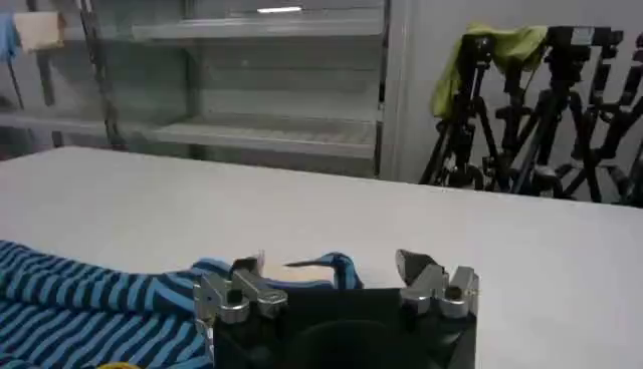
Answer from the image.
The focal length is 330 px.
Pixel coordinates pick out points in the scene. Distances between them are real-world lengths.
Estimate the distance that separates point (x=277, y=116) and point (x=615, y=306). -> ~1339 millimetres
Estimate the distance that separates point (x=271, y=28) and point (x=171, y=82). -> ~659 millimetres
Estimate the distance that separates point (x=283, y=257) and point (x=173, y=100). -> ~1313 millimetres
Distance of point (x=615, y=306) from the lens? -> I'd estimate 301 millimetres.
